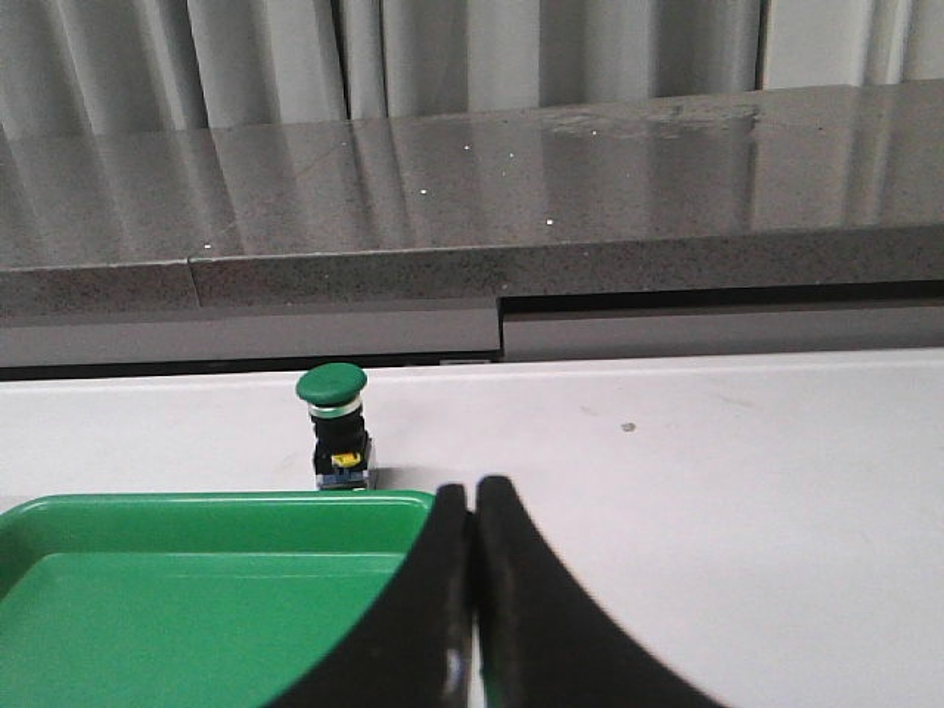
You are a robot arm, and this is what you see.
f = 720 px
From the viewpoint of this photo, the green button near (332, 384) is 0.389 m away.
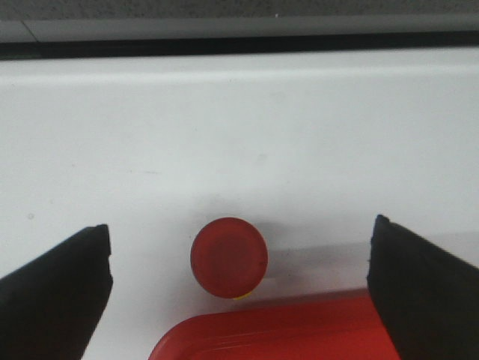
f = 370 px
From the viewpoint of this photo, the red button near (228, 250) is 0.183 m away.
